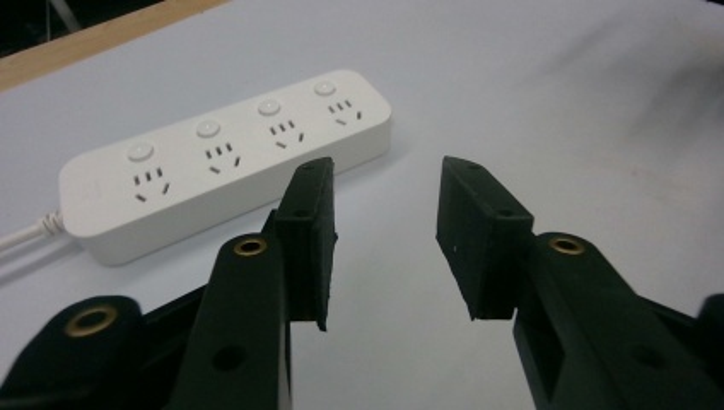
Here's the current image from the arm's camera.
the power strip estimated length: 0.200 m
